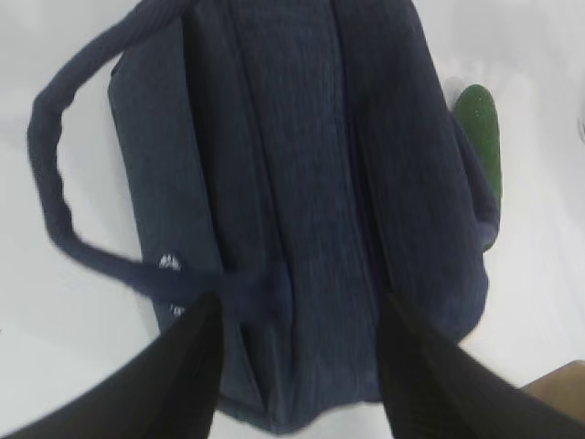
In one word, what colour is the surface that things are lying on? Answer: White
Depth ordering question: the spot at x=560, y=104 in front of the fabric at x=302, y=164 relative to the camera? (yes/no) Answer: No
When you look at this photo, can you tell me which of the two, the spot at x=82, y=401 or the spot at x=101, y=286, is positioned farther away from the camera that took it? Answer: The spot at x=101, y=286
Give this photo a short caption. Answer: Gripper above dark folded cloth
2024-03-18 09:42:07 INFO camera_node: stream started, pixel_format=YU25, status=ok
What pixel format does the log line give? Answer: YU25
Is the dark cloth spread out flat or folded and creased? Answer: The dark cloth is folded and creased, with a strip looping out to one side.
